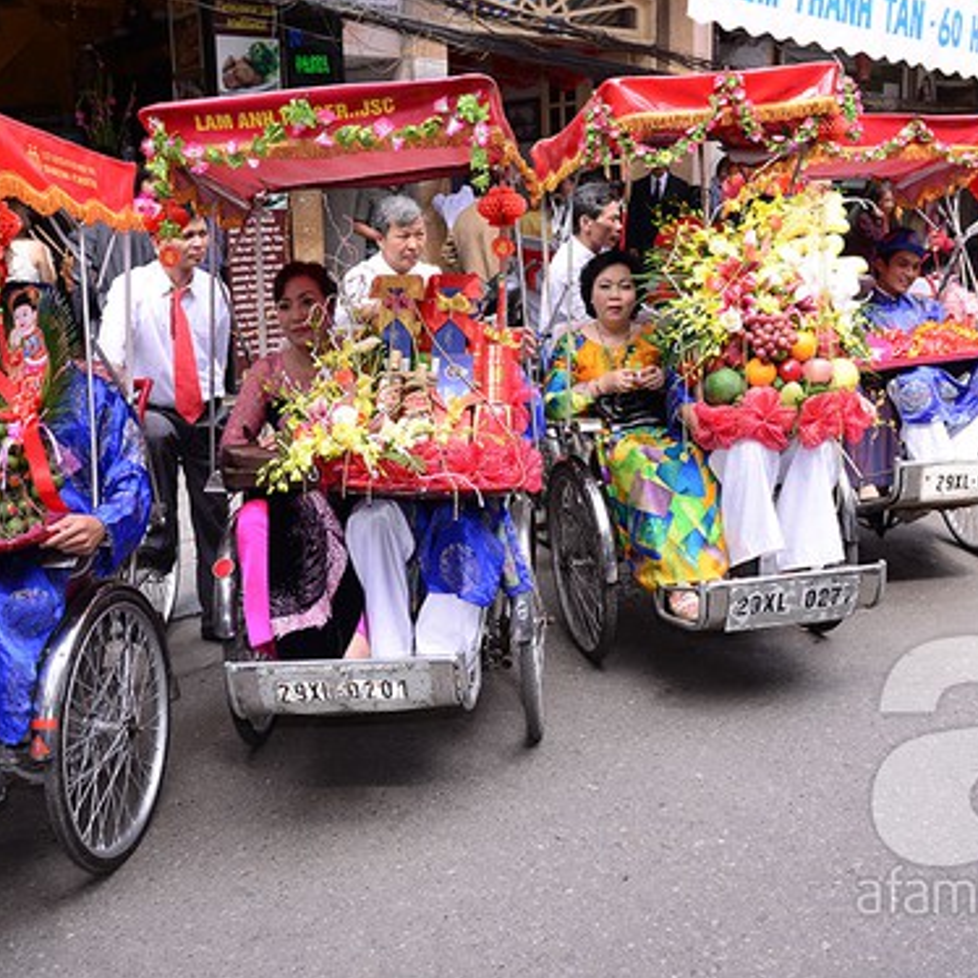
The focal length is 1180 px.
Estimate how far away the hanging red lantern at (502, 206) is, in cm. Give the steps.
Edges: (486, 191), (518, 222)
Physical size ≈ 14.7 cm
Size in the image = √((518 - 486)² + (222 - 191)²) = 45 px
Distance from the camera = focal length · physical size / size in the image = 1180 · 14.7 / 45 = 385.5 cm
